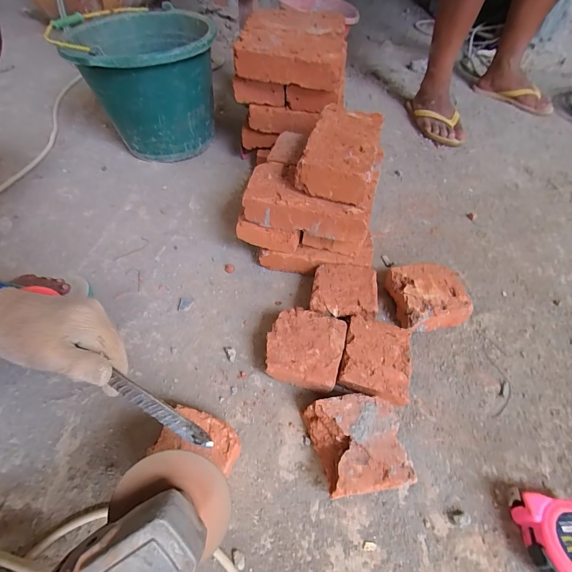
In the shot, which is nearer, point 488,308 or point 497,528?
point 497,528

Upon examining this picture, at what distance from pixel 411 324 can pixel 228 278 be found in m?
0.31

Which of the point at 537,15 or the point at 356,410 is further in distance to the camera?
the point at 537,15

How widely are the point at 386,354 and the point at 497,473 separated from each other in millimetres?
192

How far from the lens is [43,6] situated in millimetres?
1090

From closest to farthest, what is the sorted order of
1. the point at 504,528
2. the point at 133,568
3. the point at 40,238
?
1. the point at 133,568
2. the point at 504,528
3. the point at 40,238

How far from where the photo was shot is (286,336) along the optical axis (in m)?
0.45

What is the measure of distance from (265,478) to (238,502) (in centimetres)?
3.9

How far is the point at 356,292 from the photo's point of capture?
49.4 cm

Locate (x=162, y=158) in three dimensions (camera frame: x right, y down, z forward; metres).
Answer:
(-0.281, -0.290, 0.731)

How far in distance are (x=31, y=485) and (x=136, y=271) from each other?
32.3 cm

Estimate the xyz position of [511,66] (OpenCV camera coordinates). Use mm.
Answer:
(587, -570, 837)

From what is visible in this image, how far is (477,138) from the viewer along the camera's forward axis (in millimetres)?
809

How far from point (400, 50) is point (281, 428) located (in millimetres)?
1206

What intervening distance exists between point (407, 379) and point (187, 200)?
52.8 cm

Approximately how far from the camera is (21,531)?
1.142 feet

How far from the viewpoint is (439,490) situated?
0.39 m

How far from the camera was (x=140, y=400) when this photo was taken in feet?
0.96

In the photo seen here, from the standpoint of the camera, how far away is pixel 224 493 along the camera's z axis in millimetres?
257

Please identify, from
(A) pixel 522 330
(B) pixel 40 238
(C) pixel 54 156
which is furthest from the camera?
(C) pixel 54 156

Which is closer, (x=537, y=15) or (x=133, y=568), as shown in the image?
(x=133, y=568)

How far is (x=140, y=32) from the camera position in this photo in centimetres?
71.0

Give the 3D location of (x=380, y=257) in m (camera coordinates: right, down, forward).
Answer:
(0.177, -0.054, 0.600)
